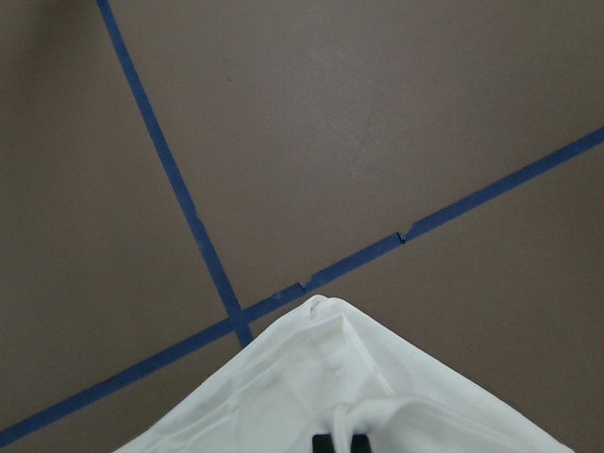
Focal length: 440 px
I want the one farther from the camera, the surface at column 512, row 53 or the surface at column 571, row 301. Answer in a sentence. The surface at column 512, row 53 sits farther back.
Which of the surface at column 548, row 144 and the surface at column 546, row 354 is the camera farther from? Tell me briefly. The surface at column 548, row 144, I'd say.
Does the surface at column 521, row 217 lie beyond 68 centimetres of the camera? nope
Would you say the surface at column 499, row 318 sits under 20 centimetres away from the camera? nope
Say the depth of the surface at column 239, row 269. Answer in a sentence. Its depth is about 30.1 centimetres.
